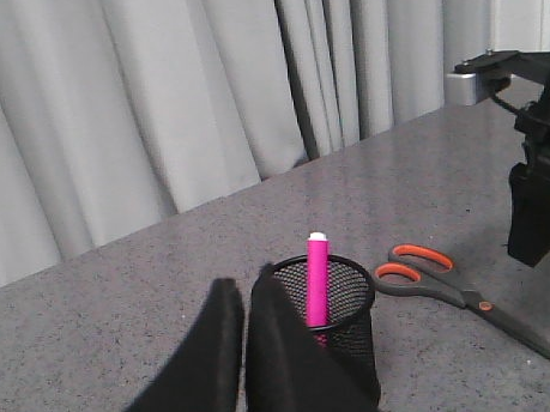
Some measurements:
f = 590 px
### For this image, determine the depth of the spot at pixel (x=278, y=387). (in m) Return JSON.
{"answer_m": 0.079}

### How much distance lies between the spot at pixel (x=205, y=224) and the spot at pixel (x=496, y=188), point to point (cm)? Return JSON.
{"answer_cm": 35.2}

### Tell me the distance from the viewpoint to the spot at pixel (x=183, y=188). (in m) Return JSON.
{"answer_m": 0.762}

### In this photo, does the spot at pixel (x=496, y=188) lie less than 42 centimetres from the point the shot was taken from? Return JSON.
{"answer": false}

